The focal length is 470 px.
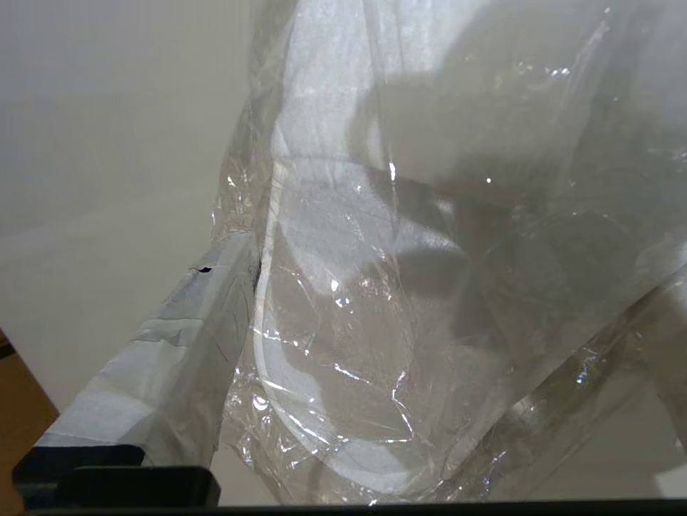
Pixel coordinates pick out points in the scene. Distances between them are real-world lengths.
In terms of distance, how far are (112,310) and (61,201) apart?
6.5 cm

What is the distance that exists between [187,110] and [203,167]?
2.3 centimetres

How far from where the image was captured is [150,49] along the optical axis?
19.5 centimetres

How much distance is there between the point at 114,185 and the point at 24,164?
7.4cm

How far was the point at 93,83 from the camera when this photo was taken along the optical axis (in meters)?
0.22

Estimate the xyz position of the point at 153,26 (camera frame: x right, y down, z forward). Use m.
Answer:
(-0.073, -0.090, 0.190)

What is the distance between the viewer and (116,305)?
0.28m

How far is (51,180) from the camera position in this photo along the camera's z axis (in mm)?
265

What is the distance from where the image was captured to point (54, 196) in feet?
0.88

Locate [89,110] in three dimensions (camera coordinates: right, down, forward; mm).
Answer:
(-117, -68, 229)

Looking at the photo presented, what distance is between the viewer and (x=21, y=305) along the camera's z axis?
1.100 feet

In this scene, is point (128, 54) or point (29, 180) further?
point (29, 180)

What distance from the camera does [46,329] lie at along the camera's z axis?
32.9 cm

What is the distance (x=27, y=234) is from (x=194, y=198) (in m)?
0.15

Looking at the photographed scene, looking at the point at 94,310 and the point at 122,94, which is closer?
the point at 122,94

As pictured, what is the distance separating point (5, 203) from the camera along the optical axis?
0.30 metres

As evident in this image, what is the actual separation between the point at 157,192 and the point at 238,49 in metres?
0.08

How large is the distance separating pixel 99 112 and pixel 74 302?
0.13 m

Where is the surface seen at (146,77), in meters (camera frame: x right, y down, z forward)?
(-0.081, -0.074, 0.202)

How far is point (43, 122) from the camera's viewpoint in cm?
25.1
